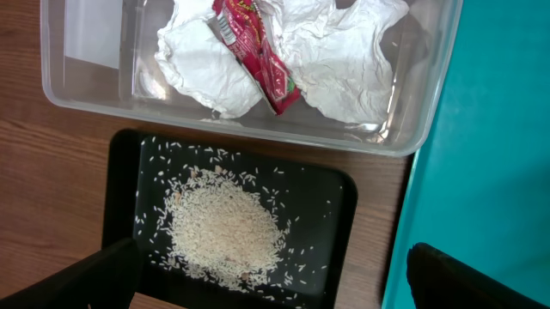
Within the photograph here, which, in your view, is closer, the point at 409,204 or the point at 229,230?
the point at 409,204

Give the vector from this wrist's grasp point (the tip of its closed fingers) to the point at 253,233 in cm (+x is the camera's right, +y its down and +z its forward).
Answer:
(-2.5, 5.6, 22.6)

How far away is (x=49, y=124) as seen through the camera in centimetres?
37.3

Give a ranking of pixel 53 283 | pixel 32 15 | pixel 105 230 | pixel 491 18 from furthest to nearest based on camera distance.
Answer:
pixel 32 15
pixel 105 230
pixel 491 18
pixel 53 283

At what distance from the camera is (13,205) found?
40.2cm

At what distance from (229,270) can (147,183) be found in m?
0.147

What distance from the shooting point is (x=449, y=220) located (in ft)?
0.908

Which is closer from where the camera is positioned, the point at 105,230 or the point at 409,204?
the point at 409,204

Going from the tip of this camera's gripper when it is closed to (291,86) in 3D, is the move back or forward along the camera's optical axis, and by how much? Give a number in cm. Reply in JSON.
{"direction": "forward", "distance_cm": 17.8}

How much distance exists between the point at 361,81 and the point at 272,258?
0.702 ft

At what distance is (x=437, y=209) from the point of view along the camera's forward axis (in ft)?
0.912

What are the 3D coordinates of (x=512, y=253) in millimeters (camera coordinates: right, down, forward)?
(229, 95, 268)

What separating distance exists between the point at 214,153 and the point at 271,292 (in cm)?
17.6

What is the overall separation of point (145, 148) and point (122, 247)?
28.2 centimetres

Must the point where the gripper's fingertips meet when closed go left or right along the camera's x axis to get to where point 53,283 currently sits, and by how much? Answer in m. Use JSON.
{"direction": "left", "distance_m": 0.049}

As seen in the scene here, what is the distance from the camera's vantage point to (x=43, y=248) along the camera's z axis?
0.398m

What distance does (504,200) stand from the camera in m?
0.265

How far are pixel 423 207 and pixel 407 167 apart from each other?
0.140 feet

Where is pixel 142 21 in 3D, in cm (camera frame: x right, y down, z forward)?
(-15.4, -15.4, 31.9)

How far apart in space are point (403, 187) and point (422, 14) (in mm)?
167

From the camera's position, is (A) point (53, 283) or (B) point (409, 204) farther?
(B) point (409, 204)

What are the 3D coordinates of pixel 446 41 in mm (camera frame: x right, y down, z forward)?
(107, -71, 173)

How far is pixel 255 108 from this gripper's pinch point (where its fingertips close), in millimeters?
208

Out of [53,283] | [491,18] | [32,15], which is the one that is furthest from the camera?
[32,15]

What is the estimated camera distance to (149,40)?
0.322 meters

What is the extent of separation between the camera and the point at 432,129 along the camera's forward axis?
0.271m

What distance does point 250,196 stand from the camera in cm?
31.8
